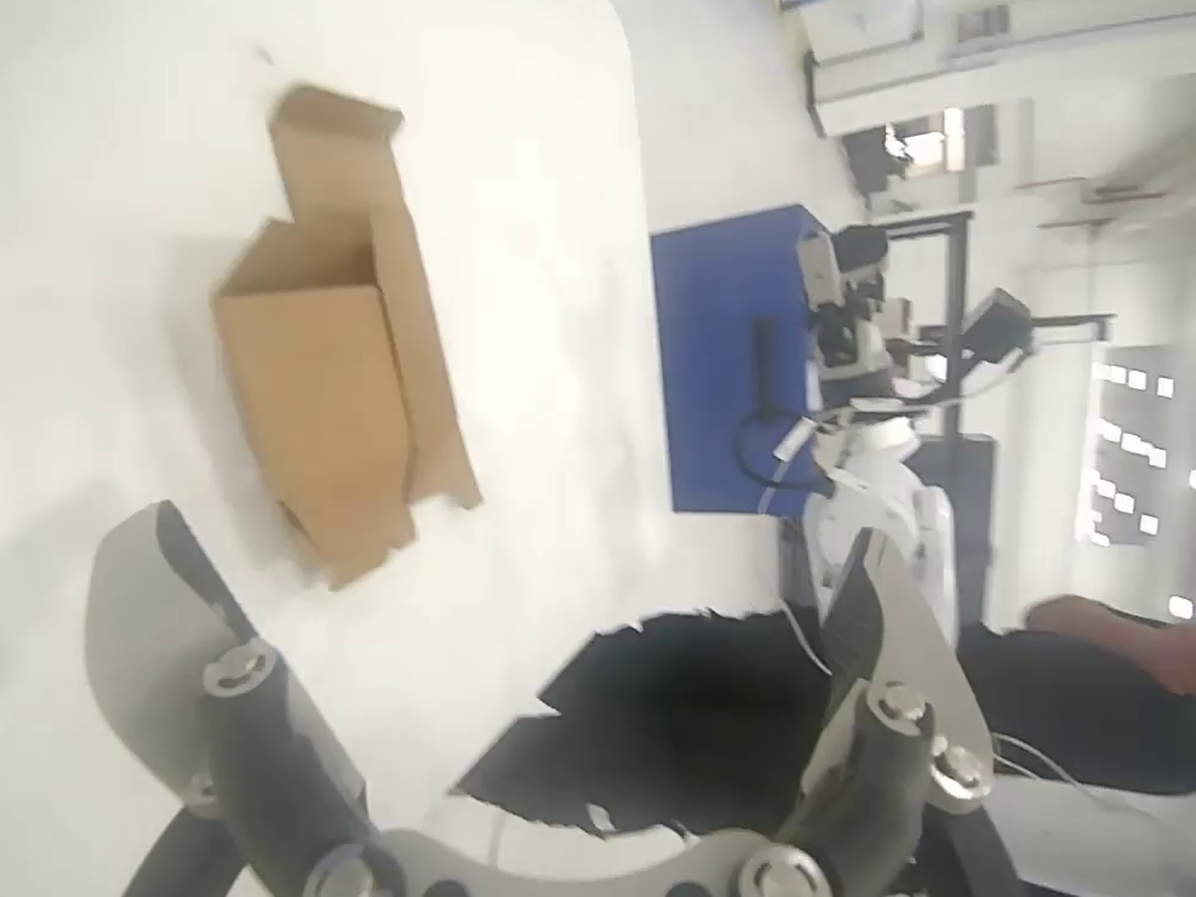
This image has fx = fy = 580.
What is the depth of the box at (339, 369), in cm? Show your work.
Physical size ≈ 22.8 cm
Edges: (283, 97), (380, 564)
Apparent size = √((380 − 283)² + (564 − 97)²) = 477 px
Depth = focal length × physical size / apparent size = 580 × 22.8 / 477 = 27.7 cm
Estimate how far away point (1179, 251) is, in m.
5.04
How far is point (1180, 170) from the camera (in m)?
4.94
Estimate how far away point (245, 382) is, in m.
0.23
